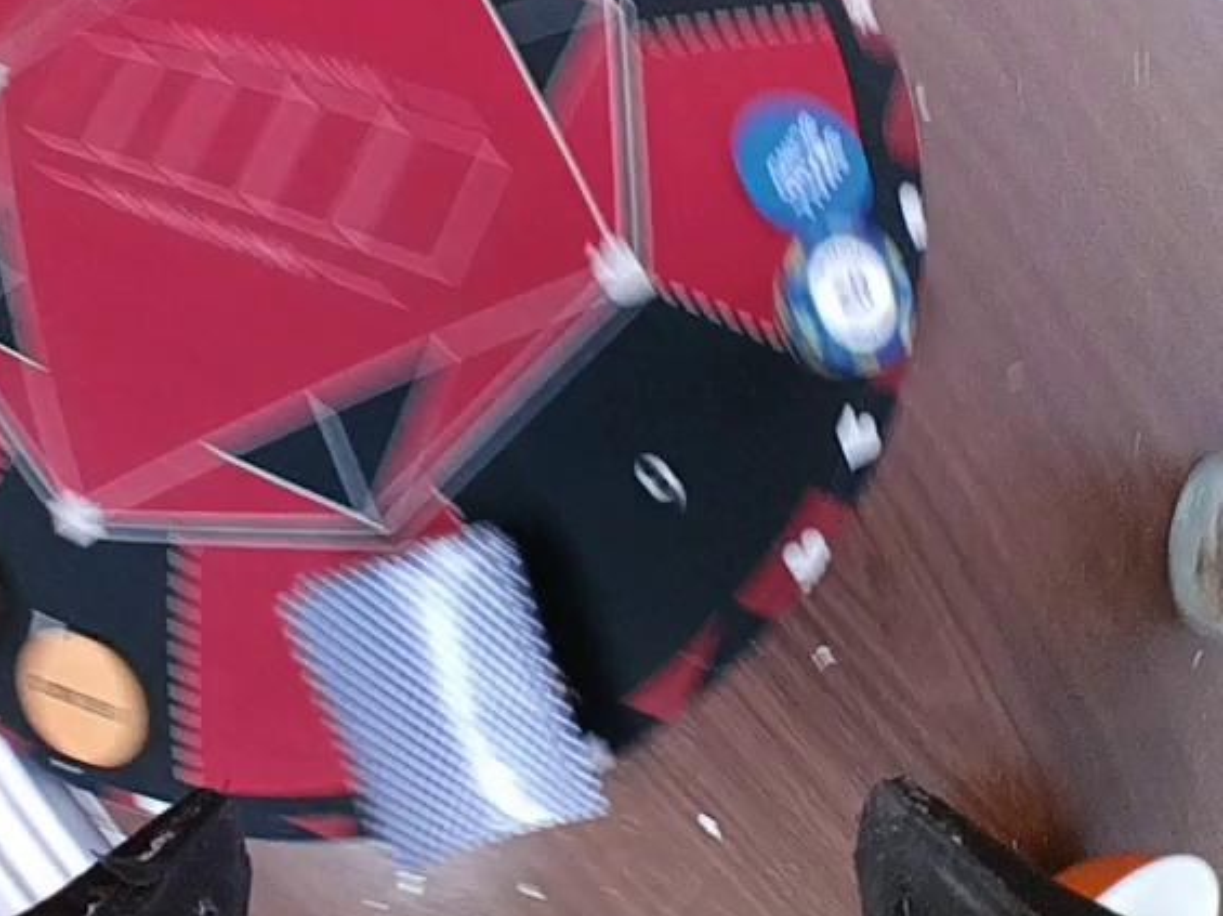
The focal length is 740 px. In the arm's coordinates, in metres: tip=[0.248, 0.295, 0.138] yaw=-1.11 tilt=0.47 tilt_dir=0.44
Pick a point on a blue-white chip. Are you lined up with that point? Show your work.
Blue-white chip: at (845, 299)
Where the gripper would land: (546, 672)
Gap right in the image ≈ 0.085 m
Gap up in the image ≈ 0.099 m
Image right, in the arm's axes = (cos(yaw), sin(yaw)) = (cos(-1.11), sin(-1.11)) = (0.445, -0.896)
Image up, in the arm's axes = (-sin(yaw), cos(yaw)) = (0.896, 0.445)
Move = gap right × image right + gap up × image up = 0.085 × (0.445, -0.896) + 0.099 × (0.896, 0.445) = (0.127, -0.032) m
New position = tip + move = (0.248, 0.295) + (0.127, -0.032) = (0.375, 0.263) m
Distance to move = √(0.127² + (-0.032)²) = 0.131 m
Lined up (within 0.02 m)? 0.131 ≥ 0.02, so no
